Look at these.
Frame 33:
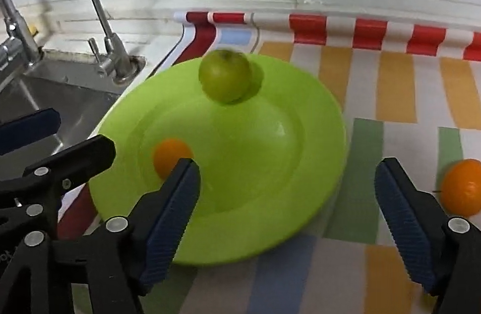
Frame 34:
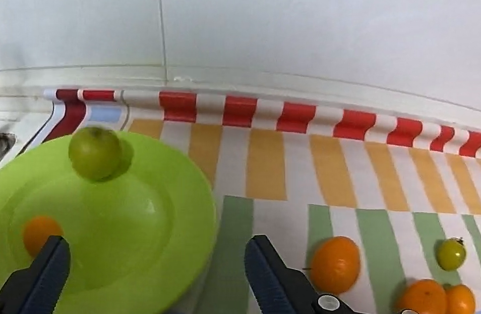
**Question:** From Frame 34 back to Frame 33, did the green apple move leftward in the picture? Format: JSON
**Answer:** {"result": "no"}

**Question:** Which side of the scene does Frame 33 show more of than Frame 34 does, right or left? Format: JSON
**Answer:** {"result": "left"}

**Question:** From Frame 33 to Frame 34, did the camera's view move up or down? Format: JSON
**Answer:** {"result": "up"}

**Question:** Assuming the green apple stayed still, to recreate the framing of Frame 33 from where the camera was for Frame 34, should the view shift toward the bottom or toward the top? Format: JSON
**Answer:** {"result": "toward the bottom"}

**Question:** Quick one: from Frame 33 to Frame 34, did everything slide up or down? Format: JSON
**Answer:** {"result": "down"}

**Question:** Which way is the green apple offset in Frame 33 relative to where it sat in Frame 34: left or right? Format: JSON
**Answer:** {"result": "right"}

